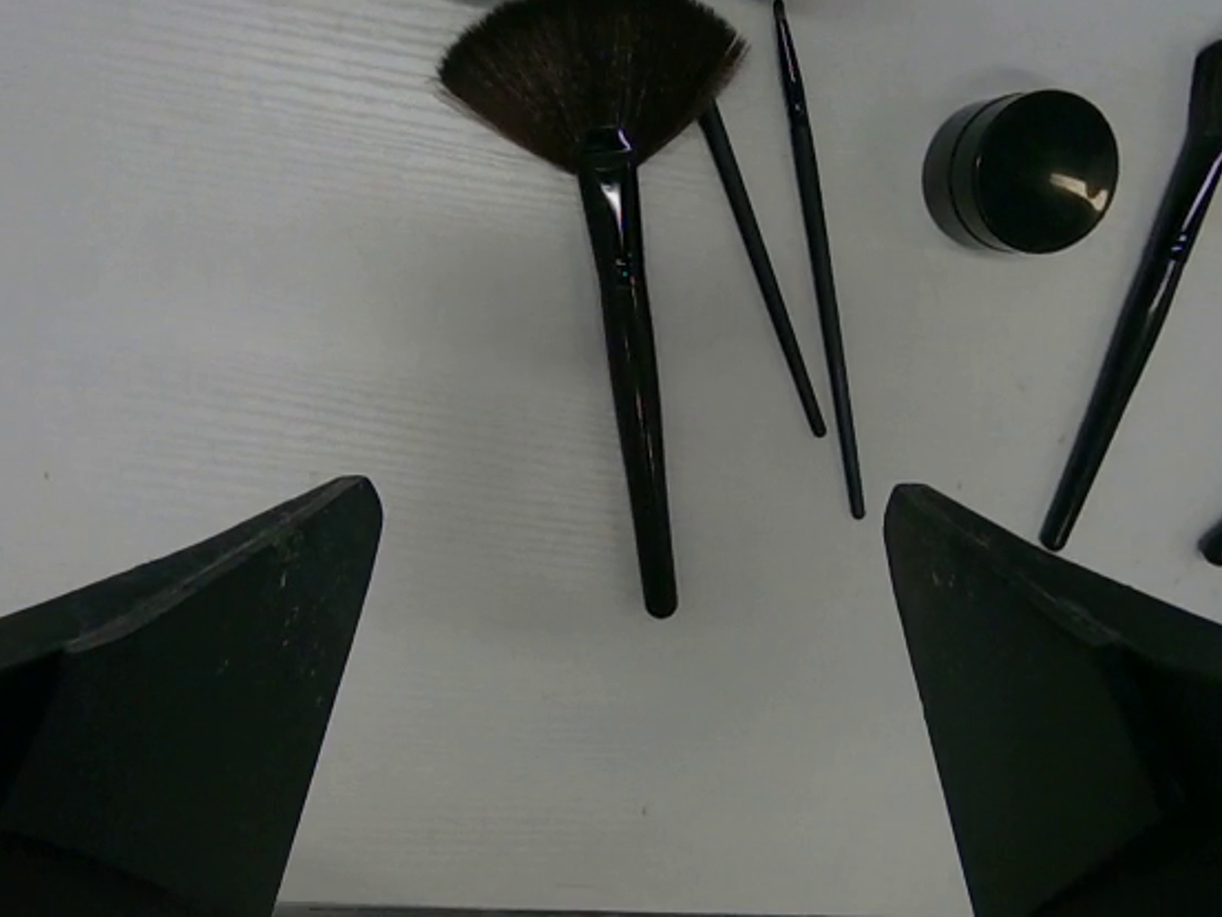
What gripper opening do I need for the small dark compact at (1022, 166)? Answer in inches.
Approximately 2.0 inches.

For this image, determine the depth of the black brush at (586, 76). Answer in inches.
The camera is 9.2 inches from the black brush at (586, 76).

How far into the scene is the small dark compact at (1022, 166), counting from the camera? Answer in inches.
Somewhere near 9.2 inches.

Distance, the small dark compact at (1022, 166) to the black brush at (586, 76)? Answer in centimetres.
About 12.1 centimetres apart.

